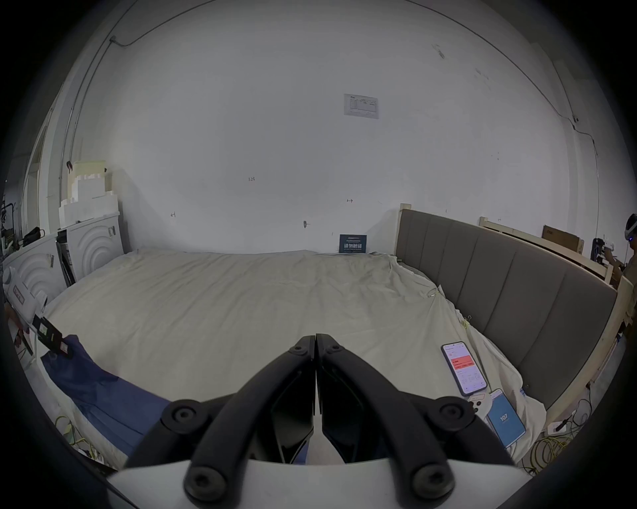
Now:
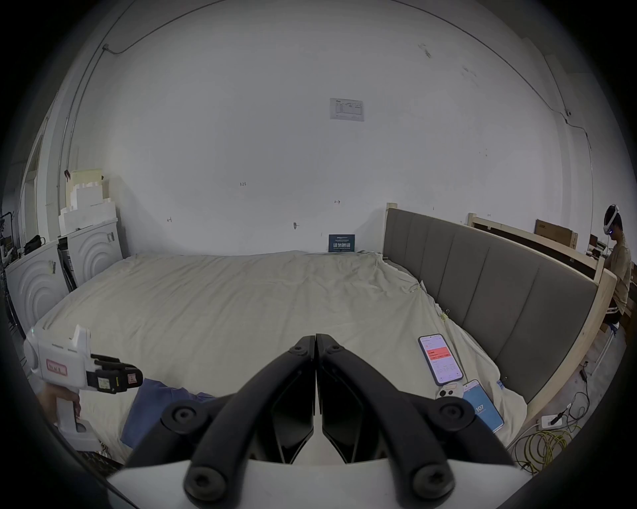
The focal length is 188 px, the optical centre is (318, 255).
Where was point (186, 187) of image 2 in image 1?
[192, 181]
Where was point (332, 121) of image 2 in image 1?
[346, 117]
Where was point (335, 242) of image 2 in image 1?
[346, 242]
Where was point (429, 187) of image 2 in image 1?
[442, 189]
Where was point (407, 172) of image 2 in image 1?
[421, 172]
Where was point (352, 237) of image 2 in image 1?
[364, 237]
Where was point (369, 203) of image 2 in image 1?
[382, 203]
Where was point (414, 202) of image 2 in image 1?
[427, 204]
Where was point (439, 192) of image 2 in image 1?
[452, 194]
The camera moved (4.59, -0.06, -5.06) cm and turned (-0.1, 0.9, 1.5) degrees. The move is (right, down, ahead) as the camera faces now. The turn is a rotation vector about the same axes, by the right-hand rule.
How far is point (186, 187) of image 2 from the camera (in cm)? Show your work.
In image 1: (192, 181)
Lens distortion: too large to triangulate
Depth ≈ 106.2 cm
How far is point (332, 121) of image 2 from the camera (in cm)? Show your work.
In image 1: (346, 117)
Lens distortion: too large to triangulate
Depth ≈ 99.9 cm
